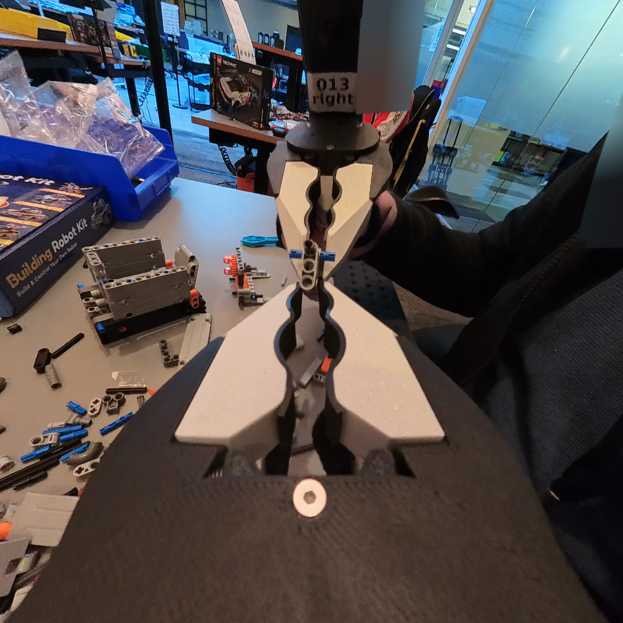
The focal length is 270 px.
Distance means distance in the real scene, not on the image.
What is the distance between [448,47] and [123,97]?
169.52 inches

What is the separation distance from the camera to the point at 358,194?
17.4 cm

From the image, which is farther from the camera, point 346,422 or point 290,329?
point 290,329

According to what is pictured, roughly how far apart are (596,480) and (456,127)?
4.33m

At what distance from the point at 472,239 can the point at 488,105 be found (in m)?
3.41

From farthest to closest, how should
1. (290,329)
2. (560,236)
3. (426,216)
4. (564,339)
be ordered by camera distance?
(426,216)
(560,236)
(564,339)
(290,329)

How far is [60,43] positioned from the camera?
70.00 inches

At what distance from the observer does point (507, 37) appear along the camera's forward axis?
8.249 ft

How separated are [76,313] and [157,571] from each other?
13.50 inches

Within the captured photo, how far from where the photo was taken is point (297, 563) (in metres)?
0.04

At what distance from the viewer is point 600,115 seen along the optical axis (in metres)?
1.64

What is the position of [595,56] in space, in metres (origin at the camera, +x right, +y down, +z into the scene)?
(1.800, -1.616, 1.697)

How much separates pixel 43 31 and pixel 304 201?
2829mm

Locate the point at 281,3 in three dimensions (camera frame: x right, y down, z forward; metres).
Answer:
(-0.532, -5.496, 4.786)

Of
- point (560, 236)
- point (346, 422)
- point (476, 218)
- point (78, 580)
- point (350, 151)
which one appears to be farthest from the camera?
point (476, 218)

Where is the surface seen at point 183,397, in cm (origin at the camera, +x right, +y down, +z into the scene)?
(-3.5, 2.3, 7.3)

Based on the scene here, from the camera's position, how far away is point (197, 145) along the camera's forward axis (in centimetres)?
333.5

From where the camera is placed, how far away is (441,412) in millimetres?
68

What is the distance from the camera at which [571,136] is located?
71.54 inches

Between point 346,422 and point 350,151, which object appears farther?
point 350,151

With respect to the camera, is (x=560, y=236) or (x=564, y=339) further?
(x=560, y=236)

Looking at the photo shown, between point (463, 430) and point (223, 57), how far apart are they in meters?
2.02

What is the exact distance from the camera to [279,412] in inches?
2.73
